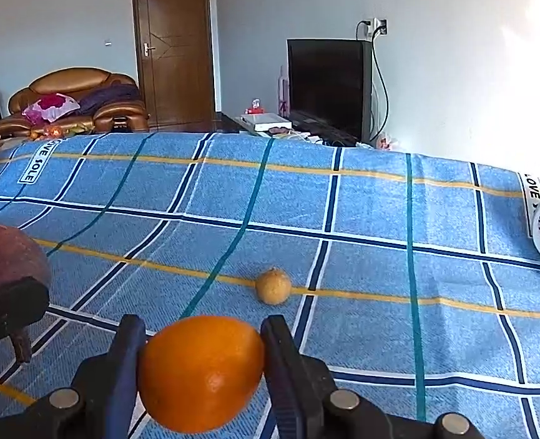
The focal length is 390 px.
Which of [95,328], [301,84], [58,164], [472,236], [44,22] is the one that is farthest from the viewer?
[44,22]

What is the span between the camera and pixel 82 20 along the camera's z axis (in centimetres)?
338.2

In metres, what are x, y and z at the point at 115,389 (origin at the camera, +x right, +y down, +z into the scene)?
(-0.033, 0.038, 0.073)

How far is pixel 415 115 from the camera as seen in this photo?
1448 mm

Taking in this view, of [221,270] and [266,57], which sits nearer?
[221,270]

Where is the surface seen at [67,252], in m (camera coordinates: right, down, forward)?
(-0.183, 0.030, 0.313)

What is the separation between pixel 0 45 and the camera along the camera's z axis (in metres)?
3.089

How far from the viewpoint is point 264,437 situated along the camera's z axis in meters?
0.168

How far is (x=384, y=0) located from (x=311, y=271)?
158.5 centimetres

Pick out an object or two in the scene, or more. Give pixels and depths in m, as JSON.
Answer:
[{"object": "small tan fruit", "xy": [272, 285], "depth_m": 0.261}, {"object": "small orange", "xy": [202, 374], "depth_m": 0.093}]

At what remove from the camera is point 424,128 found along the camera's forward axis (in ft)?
4.614

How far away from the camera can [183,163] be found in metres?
0.419

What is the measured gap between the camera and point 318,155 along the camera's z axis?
40.5 centimetres

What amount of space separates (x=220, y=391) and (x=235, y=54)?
3.909 metres

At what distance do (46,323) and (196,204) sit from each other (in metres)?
0.195

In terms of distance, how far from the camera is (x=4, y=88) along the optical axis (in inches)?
129.14

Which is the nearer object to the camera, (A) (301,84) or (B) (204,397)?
(B) (204,397)

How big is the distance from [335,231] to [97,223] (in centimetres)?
23.9
